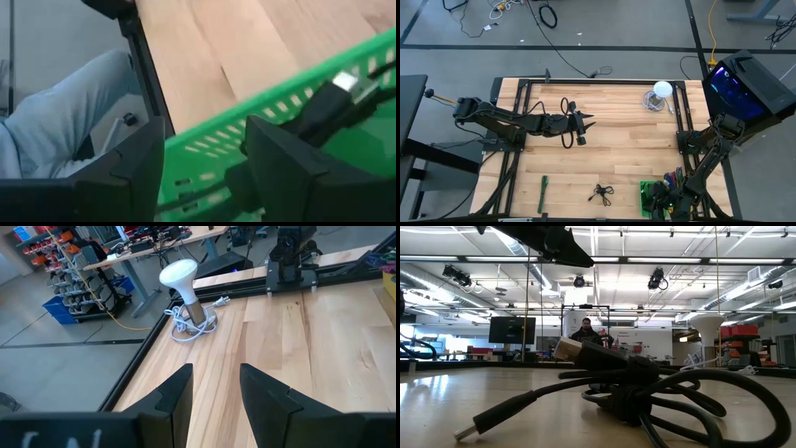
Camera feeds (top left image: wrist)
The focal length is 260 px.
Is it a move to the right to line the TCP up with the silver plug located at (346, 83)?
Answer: yes
